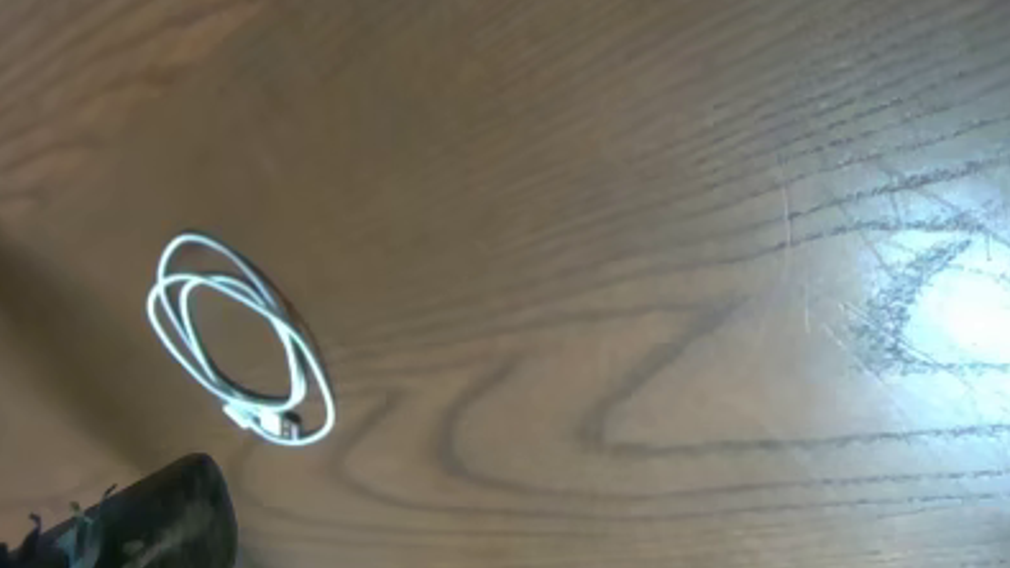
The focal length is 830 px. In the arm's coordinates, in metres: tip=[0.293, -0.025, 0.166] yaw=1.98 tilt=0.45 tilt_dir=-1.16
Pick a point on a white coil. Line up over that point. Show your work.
White coil: pixel (254, 410)
Spot straight below the gripper: (892, 115)
Error right in the image ≈ -0.327 m
Error up in the image ≈ -0.221 m
Image right, in the arm's axes = (cos(yaw), sin(yaw)) = (cos(1.98), sin(1.98)) = (-0.398, 0.917)
Image up, in the arm's axes = (-sin(yaw), cos(yaw)) = (-0.917, -0.398)
Move = error right × image right + error up × image up = -0.327 × (-0.398, 0.917) + (-0.221) × (-0.917, -0.398) = (0.333, -0.212) m
New position = tip + move = (0.293, -0.025) + (0.333, -0.212) = (0.626, -0.237) m
Distance to move = √(0.333² + (-0.212)²) = 0.395 m
Lined up before moving (within 0.02 m)? 0.395 ≥ 0.02, so no
